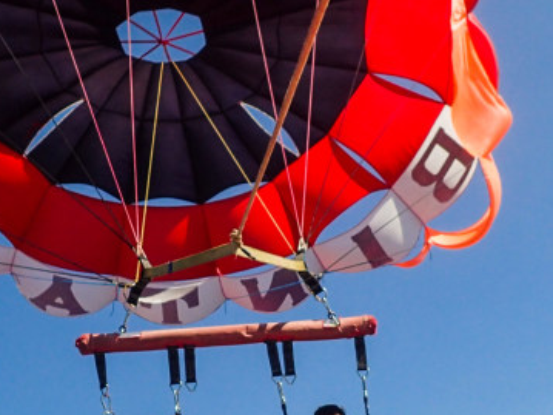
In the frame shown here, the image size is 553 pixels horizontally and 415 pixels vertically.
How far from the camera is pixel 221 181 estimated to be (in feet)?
30.1

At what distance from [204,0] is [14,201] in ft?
7.57

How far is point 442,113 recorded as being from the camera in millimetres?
8530

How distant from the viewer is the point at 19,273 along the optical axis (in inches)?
347

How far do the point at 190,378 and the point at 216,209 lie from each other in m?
2.41

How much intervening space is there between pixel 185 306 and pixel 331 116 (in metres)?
2.10

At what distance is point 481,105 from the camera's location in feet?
26.2

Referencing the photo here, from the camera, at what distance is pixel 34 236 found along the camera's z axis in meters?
8.79

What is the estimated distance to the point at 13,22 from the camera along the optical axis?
26.0ft

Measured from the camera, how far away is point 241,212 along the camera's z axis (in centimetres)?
912

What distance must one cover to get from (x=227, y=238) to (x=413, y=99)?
199cm

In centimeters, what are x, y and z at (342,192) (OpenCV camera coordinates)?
(58, -13, 900)

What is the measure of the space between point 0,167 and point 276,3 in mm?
2653

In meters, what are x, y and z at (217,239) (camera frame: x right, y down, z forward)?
(-0.52, 0.29, 9.18)

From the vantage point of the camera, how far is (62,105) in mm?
8638

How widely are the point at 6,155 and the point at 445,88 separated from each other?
3637 millimetres

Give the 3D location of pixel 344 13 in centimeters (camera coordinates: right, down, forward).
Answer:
(53, -152, 819)

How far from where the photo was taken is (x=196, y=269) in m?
9.08
